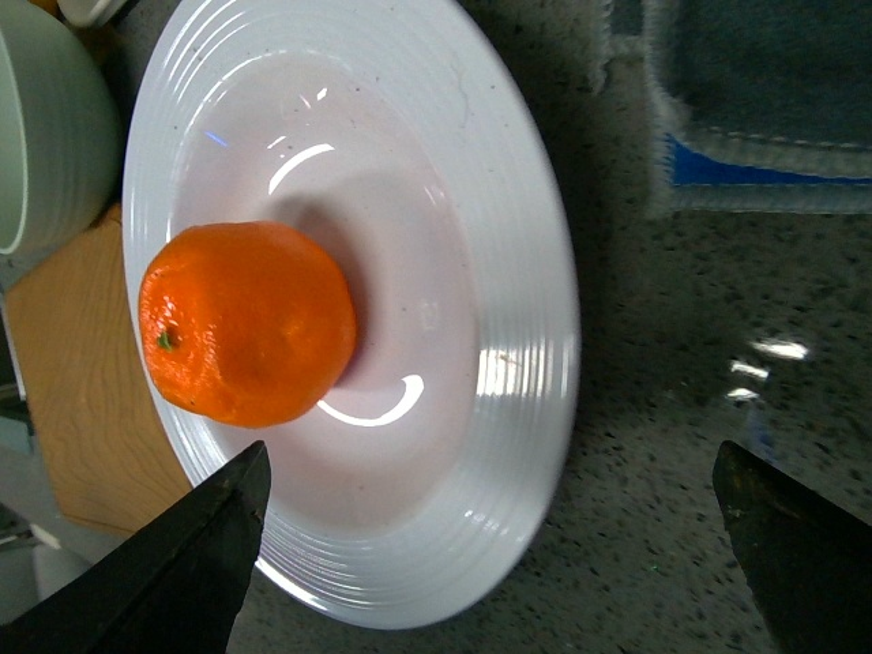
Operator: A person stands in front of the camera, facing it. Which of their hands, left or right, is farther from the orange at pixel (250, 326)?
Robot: Left.
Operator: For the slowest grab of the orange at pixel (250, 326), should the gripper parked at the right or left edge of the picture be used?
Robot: Right.
